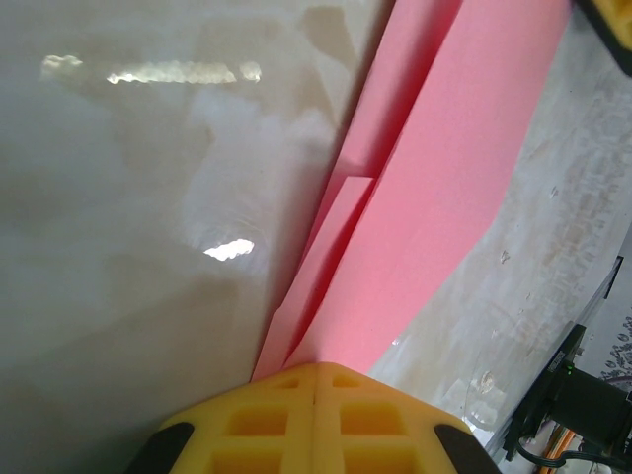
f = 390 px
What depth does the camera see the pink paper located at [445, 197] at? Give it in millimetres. 110 mm
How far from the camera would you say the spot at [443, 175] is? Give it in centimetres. 10.4 cm
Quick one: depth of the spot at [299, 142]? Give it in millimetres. 67 mm
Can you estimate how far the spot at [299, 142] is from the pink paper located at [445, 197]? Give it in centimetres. 5.9 cm
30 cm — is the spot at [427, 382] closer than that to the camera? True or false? true
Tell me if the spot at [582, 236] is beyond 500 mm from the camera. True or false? false
